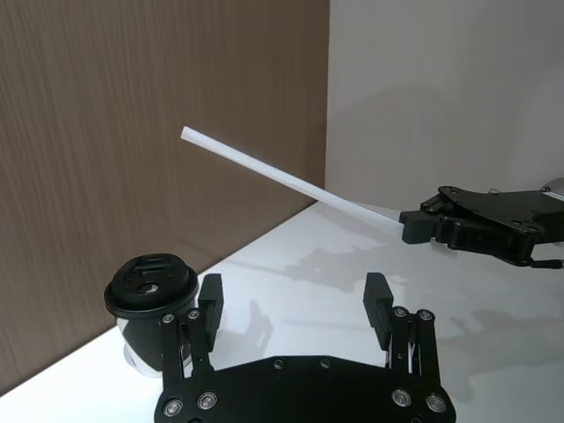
the depth at point [461, 129]? Round it. Answer: about 61 centimetres
the depth at point [46, 24]? Round it. Answer: about 31 centimetres
the depth at point [352, 196]? Round it. Answer: about 81 centimetres
the depth at point [225, 389]? Round it. Answer: about 12 centimetres
the depth at point [122, 51]? Round it. Answer: about 37 centimetres
the depth at point [45, 354]? Round it. Answer: about 37 centimetres
How much distance lies between point [225, 389] and point [122, 51], point to point? Round it. Answer: about 37 centimetres
